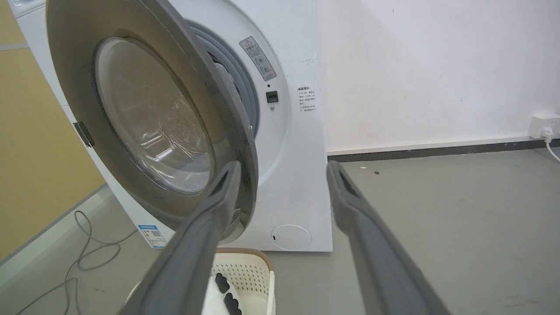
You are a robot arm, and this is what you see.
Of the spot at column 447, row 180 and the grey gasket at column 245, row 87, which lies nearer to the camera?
the grey gasket at column 245, row 87
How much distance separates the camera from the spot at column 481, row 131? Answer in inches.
33.7 inches
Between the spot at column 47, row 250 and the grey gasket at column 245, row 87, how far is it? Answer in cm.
112.3 centimeters
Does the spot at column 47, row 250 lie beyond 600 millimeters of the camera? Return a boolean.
true
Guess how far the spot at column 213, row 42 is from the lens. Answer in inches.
15.0 inches
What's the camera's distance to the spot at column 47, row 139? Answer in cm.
86.6 centimeters
